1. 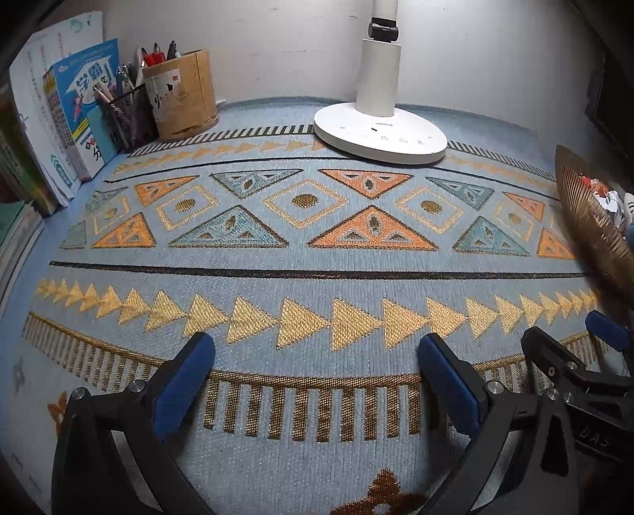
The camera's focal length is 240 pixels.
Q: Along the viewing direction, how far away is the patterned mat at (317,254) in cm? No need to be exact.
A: Close to 15 cm.
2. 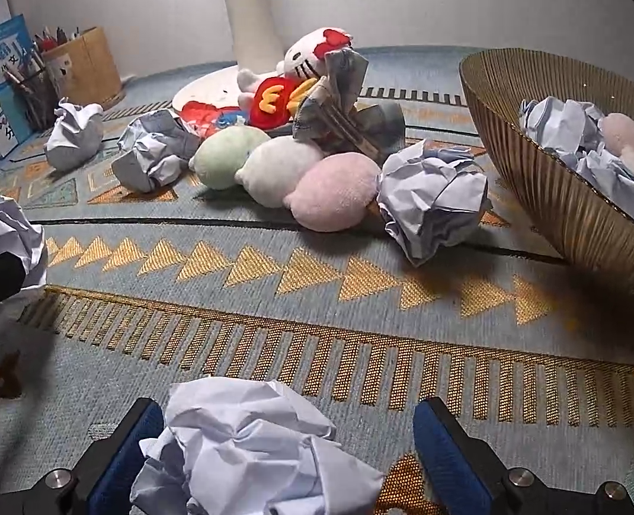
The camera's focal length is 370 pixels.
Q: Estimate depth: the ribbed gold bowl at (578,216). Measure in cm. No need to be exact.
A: It's roughly 10 cm from the lens.
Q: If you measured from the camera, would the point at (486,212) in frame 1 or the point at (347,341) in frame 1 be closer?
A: the point at (347,341) in frame 1
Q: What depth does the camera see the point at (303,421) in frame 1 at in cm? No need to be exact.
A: Roughly 9 cm.
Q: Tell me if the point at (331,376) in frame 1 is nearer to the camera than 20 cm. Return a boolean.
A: true
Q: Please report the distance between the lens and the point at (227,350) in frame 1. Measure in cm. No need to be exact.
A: Approximately 11 cm.
